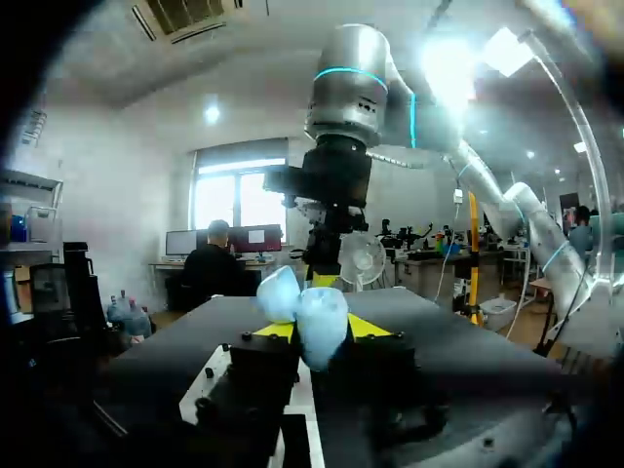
> Find the depth of the spot at pixel (203,323).
Roughly 1.3 feet
> Depth check: which is nearer the camera, the spot at pixel (370,282) or the spot at pixel (452,219)?
The spot at pixel (370,282)
> The spot at pixel (431,220) closer than the spot at pixel (448,281)? Yes or no?
No
> What is the distance between the camera and the spot at pixel (290,225)?
Roughly 9.1 feet
> From this vantage point, how far off is the spot at pixel (158,279)?
Roughly 7.0 feet
> What is the Euclidean distance between the spot at pixel (448,281) and the spot at pixel (370,282)?
Roughly 2.8 feet
